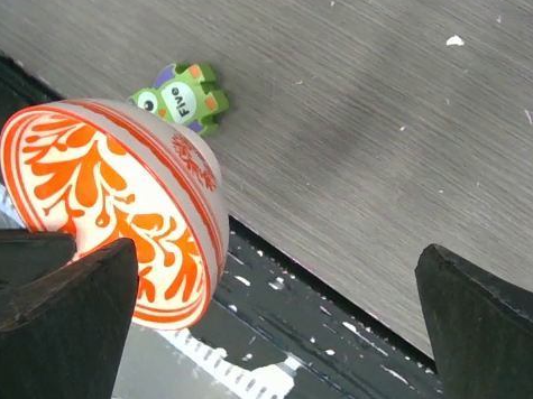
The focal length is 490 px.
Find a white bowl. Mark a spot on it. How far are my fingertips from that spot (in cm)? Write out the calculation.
Where the fingertips would meet: at (276, 250), depth ≈ 14.9 cm
White bowl: at (111, 173), depth ≈ 24.3 cm
Ahead = object depth - fingertip depth = 24.3 - 14.9 = 9.4 cm
Right of the fingertips ≈ -8.5 cm
Down from the fingertips ≈ -2.7 cm
Straight-line distance = √(ahead² + right² + down²) = √(9.4² + (-8.5)² + (-2.7)²) = 13.0 cm
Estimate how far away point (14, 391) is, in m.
0.079
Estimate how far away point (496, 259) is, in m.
0.324
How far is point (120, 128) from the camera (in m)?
0.179
